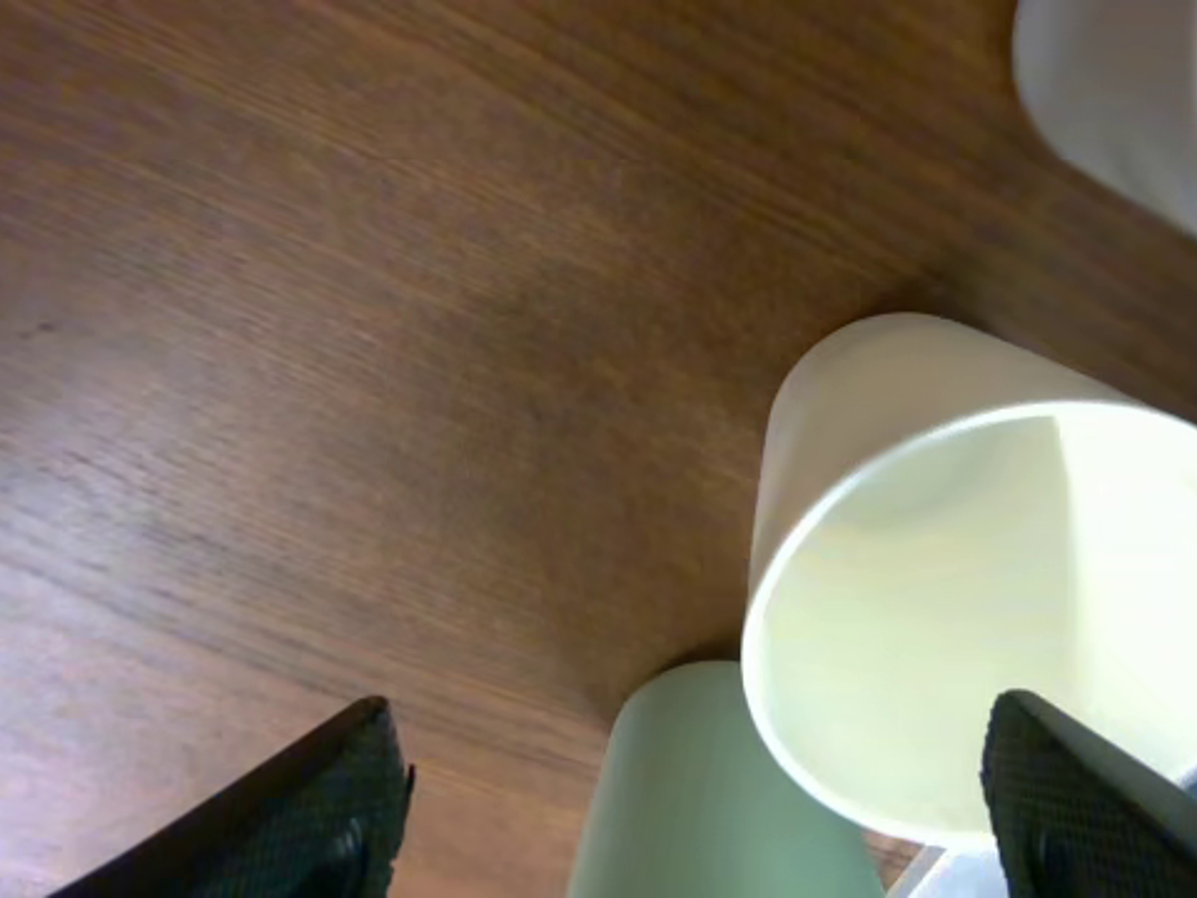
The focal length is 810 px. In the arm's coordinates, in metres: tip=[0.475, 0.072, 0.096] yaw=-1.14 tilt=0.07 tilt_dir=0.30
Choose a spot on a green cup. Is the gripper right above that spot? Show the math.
Green cup: pixel (709, 826)
Spot straight below the gripper: (697, 427)
Gap right in the image ≈ 0.003 m
Gap up in the image ≈ -0.064 m
Image right, in the arm's axes = (cos(yaw), sin(yaw)) = (cos(-1.14), sin(-1.14)) = (0.418, -0.909)
Image up, in the arm's axes = (-sin(yaw), cos(yaw)) = (0.909, 0.418)
Move = gap right × image right + gap up × image up = 0.003 × (0.418, -0.909) + (-0.064) × (0.909, 0.418) = (-0.057, -0.029) m
Goal = tip + move = (0.475, 0.072) + (-0.057, -0.029) = (0.418, 0.043) m
Distance to move = √((-0.057)² + (-0.029)²) = 0.064 m
Lined up (within 0.02 m)? 0.064 ≥ 0.02, so no
